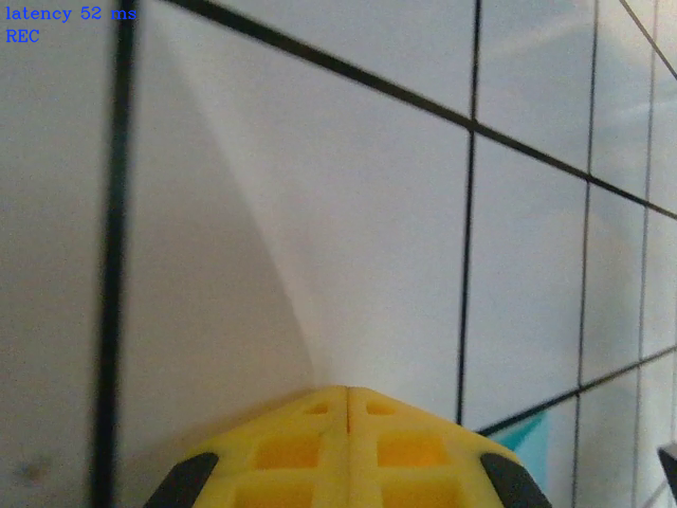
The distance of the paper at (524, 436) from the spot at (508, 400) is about 0.9 inches.
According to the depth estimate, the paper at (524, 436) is 6.3 inches from the camera.
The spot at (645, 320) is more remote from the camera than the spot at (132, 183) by 7.8 inches.
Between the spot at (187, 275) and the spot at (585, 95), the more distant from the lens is the spot at (585, 95).
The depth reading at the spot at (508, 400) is 5.9 inches.
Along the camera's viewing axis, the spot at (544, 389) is 6.7 inches out.
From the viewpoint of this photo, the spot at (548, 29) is 6.4 inches away.
